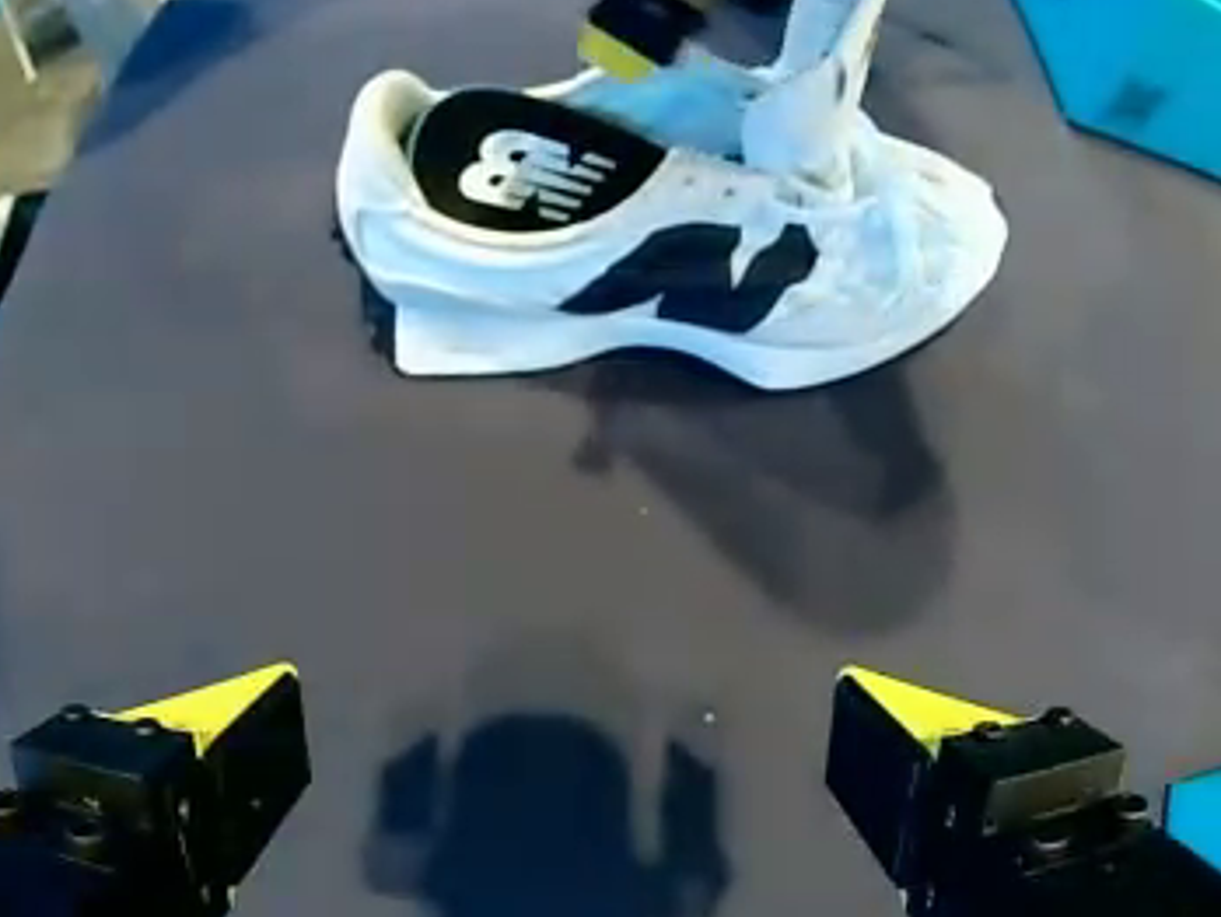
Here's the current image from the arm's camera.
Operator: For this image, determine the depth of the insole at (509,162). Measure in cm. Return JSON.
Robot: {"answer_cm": 25.0}
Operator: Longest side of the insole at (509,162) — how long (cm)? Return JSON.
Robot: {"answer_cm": 8.0}
